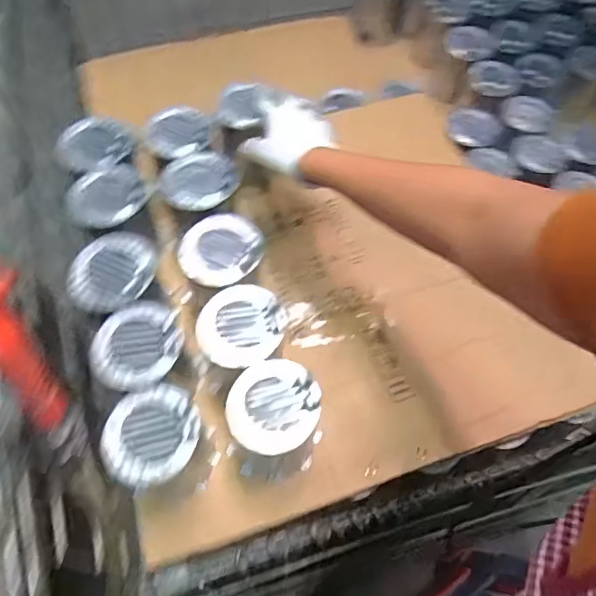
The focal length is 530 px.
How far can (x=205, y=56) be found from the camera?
111.3cm

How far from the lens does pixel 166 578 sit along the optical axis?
1.903 ft

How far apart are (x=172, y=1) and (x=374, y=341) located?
0.991 m

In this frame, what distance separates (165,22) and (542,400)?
1189 millimetres

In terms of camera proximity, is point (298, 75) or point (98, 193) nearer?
point (98, 193)

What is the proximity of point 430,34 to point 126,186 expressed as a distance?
748 millimetres

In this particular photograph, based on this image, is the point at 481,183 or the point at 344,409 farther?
the point at 344,409

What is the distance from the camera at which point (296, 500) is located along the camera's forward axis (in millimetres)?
574

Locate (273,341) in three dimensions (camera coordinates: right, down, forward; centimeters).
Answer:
(-2.6, 4.5, 54.8)

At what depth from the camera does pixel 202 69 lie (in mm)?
1135

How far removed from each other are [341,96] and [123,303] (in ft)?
1.790

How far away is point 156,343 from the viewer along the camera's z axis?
53.6cm

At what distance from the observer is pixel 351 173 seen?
1.681 feet

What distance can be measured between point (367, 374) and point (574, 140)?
57.2 centimetres

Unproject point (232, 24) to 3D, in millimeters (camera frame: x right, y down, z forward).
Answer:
(-160, -669, 1291)

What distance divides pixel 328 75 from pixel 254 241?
28.89 inches

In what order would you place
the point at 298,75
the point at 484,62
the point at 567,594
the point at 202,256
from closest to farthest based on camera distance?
the point at 567,594, the point at 202,256, the point at 484,62, the point at 298,75

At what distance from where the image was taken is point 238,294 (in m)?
0.568

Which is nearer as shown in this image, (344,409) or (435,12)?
(344,409)

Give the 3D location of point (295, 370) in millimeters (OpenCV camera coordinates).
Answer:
(-3, 73, 530)

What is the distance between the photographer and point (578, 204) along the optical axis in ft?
1.009

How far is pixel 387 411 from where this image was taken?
2.059 ft

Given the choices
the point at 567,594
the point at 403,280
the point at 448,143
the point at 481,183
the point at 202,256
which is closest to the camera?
the point at 567,594
